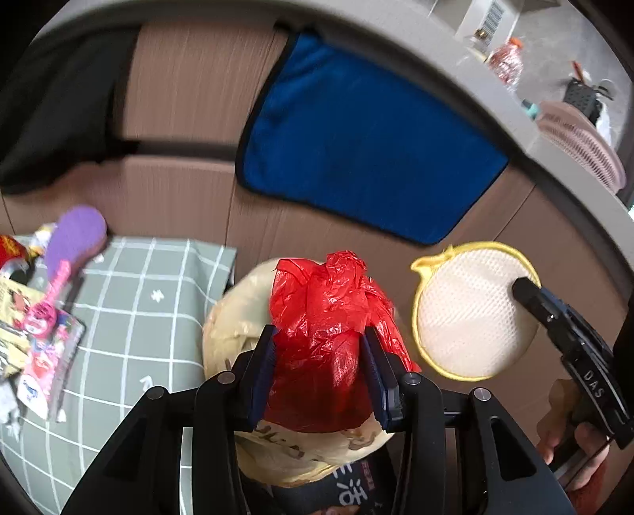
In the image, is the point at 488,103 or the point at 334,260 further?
the point at 488,103

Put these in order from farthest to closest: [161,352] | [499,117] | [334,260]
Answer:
[499,117] → [161,352] → [334,260]

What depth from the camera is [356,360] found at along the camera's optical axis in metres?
0.102

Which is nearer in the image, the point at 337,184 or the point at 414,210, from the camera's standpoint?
the point at 337,184

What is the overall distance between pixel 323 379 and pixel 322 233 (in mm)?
263

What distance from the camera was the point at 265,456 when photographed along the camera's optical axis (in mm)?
155

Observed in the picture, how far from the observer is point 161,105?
163 millimetres

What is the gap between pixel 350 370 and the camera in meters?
0.099

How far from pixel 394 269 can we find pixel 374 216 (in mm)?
153

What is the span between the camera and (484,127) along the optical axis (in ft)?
0.797

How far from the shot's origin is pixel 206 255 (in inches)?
11.76

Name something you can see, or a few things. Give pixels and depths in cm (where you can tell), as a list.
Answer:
- pale yellow plastic bag [234, 317]: 21.1 cm
- purple oval brush [77, 238]
- crumpled red plastic bag [321, 317]: 11.2 cm
- grey-green tablecloth [131, 317]: 19.4 cm

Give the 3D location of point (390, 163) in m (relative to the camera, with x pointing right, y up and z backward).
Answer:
(0.088, 0.126, -0.268)

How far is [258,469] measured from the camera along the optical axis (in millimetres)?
154

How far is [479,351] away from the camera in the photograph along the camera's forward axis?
0.167 metres

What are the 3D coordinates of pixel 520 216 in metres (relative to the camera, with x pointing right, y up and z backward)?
(0.341, 0.087, -0.298)

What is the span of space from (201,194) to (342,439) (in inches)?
11.35

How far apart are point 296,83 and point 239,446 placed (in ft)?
1.084
